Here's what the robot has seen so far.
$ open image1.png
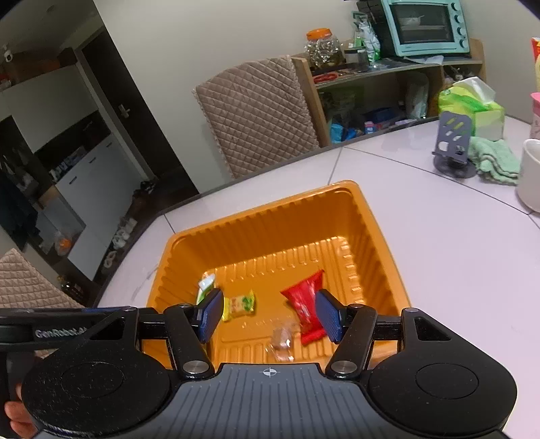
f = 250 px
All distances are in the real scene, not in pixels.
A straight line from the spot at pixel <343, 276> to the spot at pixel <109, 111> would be 323 centimeters long.
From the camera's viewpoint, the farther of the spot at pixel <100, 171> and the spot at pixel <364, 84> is the spot at pixel <100, 171>.
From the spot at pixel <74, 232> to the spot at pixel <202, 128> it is 161 centimeters.
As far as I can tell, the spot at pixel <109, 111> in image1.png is 230 centimeters from the camera.
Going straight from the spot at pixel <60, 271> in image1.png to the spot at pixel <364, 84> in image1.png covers 262 centimeters.
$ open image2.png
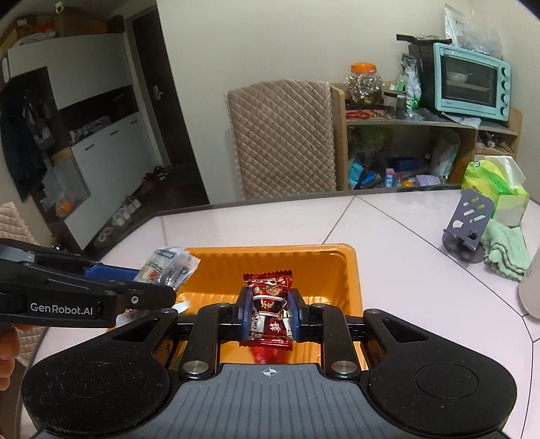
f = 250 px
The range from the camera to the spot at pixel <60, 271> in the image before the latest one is 161 centimeters.
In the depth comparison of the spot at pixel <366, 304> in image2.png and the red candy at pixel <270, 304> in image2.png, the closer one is the red candy at pixel <270, 304> in image2.png.
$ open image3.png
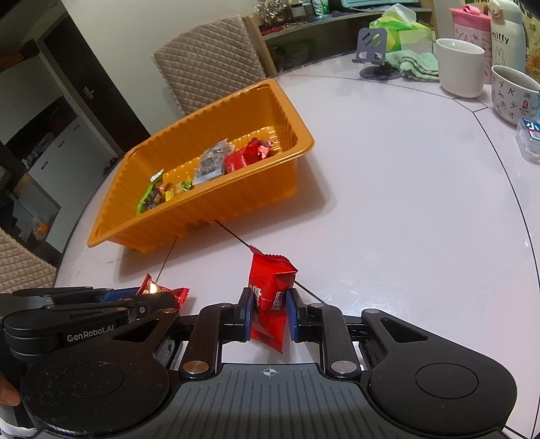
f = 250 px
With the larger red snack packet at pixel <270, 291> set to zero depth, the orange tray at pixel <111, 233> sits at 9 centimeters.
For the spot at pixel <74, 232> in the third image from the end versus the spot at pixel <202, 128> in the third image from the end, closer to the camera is the spot at pixel <202, 128> in the third image from the end.
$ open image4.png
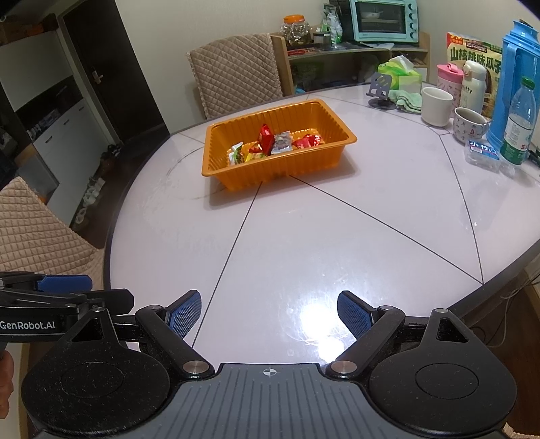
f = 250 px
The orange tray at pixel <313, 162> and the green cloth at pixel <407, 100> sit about 39 centimeters from each other.
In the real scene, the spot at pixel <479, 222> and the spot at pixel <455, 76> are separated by 43 centimeters, point to point.
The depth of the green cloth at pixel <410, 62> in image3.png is 32 centimeters.
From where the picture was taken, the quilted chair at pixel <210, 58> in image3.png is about 90 centimeters away.
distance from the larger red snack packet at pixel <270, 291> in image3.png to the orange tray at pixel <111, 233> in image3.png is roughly 20 centimeters
